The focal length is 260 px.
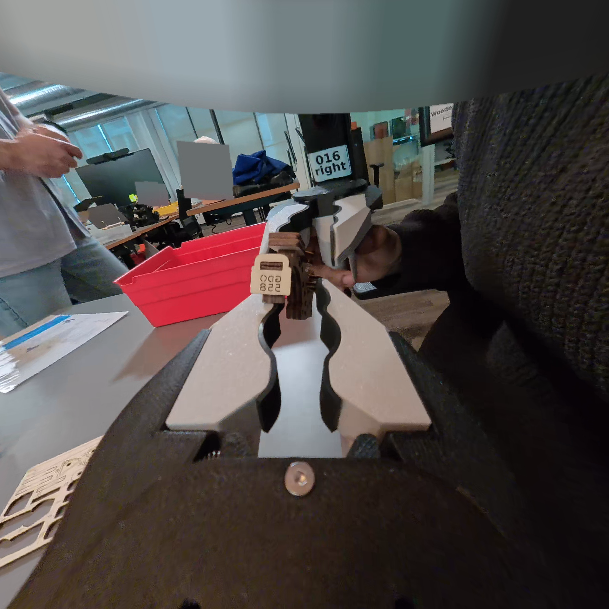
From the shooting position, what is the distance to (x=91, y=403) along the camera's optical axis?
1.061 feet

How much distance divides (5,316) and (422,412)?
107.3 cm

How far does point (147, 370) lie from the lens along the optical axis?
1.172ft

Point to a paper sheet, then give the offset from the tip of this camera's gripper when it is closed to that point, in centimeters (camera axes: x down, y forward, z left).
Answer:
(49, 339), offset (8.8, 38.7, 53.8)

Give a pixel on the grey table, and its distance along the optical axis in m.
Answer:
(99, 389), 0.346 m

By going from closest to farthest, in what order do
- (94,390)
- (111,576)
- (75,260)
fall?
(111,576) → (94,390) → (75,260)

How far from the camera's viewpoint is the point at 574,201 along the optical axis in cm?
10.7

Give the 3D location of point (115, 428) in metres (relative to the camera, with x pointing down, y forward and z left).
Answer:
(0.030, 0.062, 0.046)

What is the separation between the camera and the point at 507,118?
138mm

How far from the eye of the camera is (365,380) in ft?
0.247

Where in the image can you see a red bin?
[197, 273]

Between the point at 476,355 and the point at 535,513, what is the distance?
116 mm

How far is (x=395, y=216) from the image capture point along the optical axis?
345.9 cm

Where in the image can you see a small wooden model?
[291,280]

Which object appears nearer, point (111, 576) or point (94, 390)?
point (111, 576)

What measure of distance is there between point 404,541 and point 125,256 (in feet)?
11.959

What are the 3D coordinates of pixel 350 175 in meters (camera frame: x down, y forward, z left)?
(-0.132, 0.261, -0.048)

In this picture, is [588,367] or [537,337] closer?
[588,367]

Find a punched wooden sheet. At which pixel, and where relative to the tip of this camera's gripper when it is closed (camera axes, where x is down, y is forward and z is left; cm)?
(33,500), offset (18.4, 6.8, 23.5)

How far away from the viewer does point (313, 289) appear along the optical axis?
14.9 centimetres

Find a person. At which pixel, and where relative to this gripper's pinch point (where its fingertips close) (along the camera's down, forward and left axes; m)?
(29,214), offset (-0.241, 0.570, 0.777)

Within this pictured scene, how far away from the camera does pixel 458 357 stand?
22.7 cm
